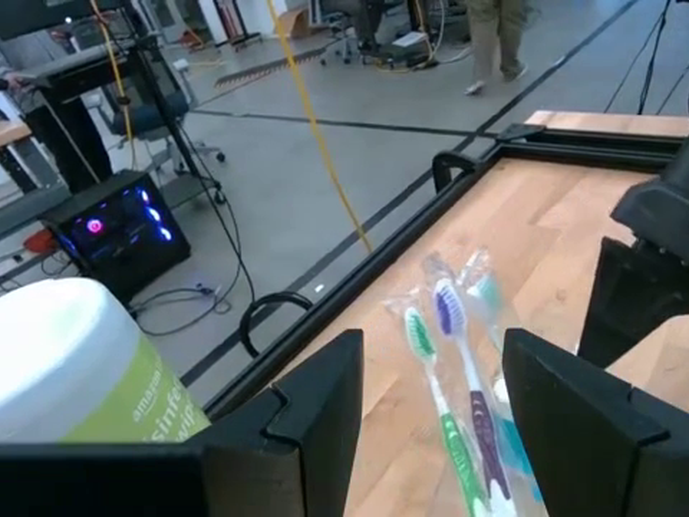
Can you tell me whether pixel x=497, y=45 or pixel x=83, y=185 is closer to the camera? Pixel x=83, y=185
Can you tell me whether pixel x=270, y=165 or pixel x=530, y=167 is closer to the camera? Pixel x=530, y=167
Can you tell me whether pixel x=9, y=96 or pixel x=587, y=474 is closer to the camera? Pixel x=587, y=474
